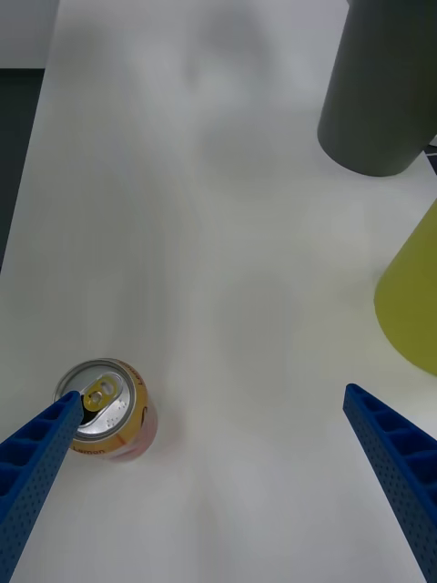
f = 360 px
### From where the camera sits, does the spot at column 151, row 555 lie nearer than the spot at column 161, row 290? Return a boolean.
True

### Depth ordering question: the spot at column 249, row 217 in front of the spot at column 287, row 471 relative to the camera? Return a boolean.
False

### The spot at column 323, row 253: less than 20 centimetres from camera? Return a boolean.
False

### Tell me the distance from the camera to the spot at column 285, row 199. Roughly is fine.
51 centimetres.

### What's the depth to the spot at column 326, row 316? Roughly is fine.
42 centimetres.

### Estimate the real-world distance between the spot at column 326, row 316 and the spot at column 161, row 290. Roughly is fine.
20 centimetres.

